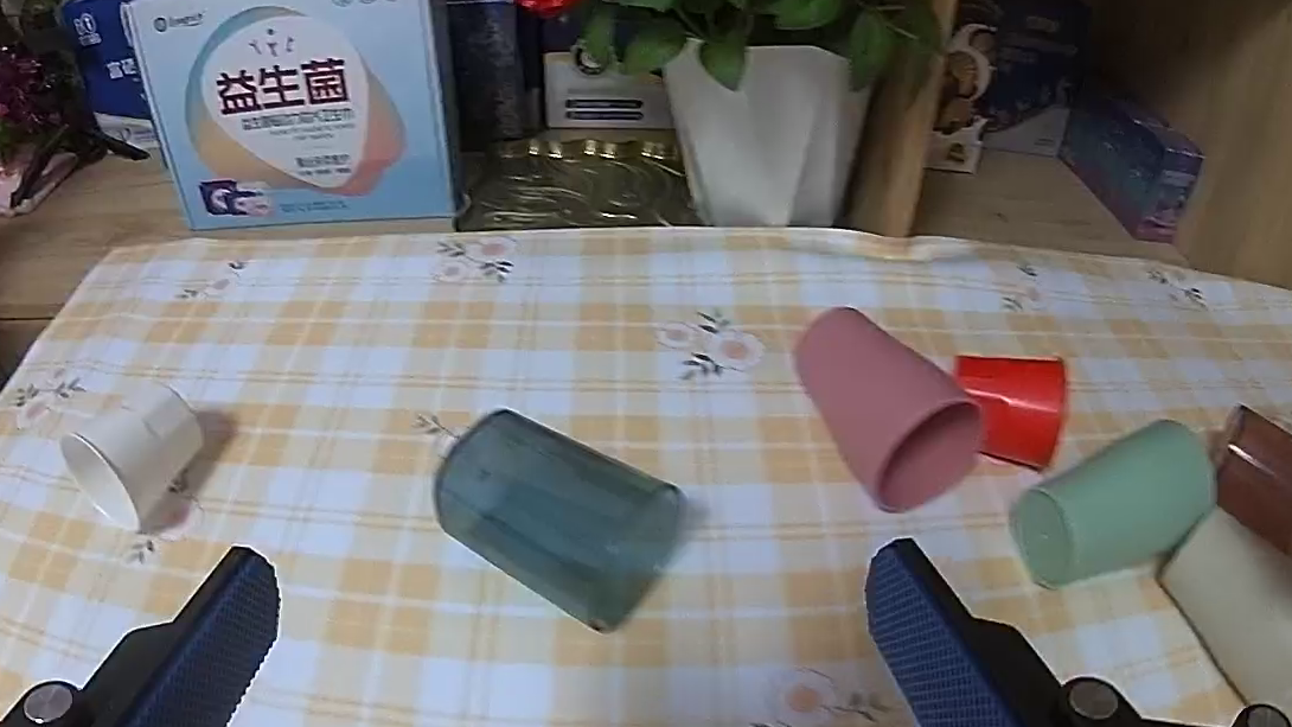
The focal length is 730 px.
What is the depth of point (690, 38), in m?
0.444
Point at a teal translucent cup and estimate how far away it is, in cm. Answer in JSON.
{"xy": [562, 516], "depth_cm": 28.1}
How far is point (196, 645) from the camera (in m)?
0.082
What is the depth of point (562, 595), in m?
0.284
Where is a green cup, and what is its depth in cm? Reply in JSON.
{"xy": [1129, 501], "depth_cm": 27.1}
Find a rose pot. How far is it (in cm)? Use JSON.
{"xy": [766, 147], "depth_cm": 49.5}
